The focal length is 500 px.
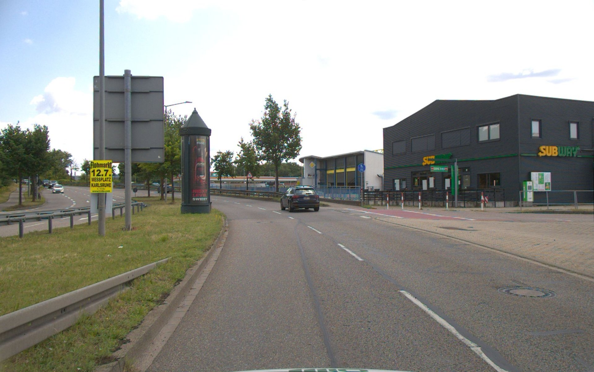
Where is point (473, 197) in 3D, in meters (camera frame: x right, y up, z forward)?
(13.22, -1.04, 38.54)

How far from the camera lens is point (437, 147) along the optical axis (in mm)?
42737

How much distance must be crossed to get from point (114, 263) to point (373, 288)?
5.34 m

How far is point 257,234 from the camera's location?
16946 mm

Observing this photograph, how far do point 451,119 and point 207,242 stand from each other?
32.8 m

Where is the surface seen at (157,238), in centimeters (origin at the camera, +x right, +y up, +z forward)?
(-412, -151, 1426)

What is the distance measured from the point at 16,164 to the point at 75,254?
45.9 metres

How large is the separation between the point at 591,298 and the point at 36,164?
5463 centimetres

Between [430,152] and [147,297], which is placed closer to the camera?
[147,297]

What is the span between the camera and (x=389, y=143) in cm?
4978

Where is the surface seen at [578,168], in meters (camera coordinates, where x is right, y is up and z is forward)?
(20.22, 1.04, 36.42)

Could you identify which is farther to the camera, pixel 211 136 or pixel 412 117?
pixel 412 117

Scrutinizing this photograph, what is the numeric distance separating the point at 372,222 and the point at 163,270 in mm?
13793

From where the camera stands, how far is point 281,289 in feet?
25.4

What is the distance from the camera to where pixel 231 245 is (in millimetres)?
13705

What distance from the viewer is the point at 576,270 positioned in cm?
878

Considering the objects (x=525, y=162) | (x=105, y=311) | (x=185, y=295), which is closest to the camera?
(x=105, y=311)

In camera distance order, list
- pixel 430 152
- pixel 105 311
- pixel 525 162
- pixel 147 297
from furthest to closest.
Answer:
pixel 430 152 → pixel 525 162 → pixel 147 297 → pixel 105 311

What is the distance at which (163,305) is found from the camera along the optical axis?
6051 millimetres

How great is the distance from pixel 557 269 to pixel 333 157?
202ft

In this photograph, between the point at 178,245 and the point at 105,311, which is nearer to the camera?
the point at 105,311

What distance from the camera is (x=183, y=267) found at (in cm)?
875

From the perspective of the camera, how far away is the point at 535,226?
18.2 m
